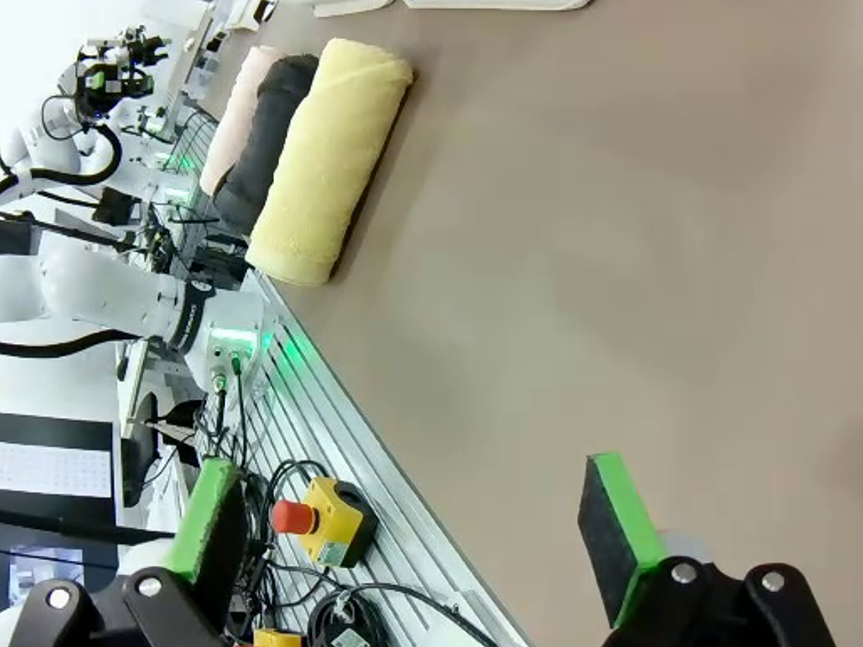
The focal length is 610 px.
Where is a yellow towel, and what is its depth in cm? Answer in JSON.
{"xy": [324, 158], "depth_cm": 47.6}
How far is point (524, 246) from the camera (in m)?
0.34
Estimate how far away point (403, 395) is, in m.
0.40
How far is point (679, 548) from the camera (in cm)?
10.5
